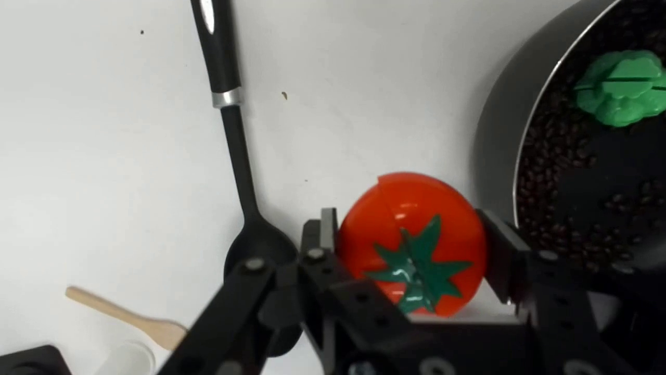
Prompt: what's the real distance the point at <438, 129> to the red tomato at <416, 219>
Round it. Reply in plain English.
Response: The distance of the point at <438, 129> from the red tomato at <416, 219> is about 20 centimetres.

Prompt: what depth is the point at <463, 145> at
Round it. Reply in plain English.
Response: The estimated depth of the point at <463, 145> from the camera is 32 centimetres.

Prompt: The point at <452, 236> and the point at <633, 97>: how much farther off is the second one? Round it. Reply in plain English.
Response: Relative to the point at <452, 236>, the point at <633, 97> is further back by 11 centimetres.

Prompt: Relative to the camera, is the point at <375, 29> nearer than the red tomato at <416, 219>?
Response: No

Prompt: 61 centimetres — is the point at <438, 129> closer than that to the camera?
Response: Yes

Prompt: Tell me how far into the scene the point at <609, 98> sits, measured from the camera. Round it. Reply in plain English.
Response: The camera sees the point at <609, 98> at a depth of 27 centimetres.

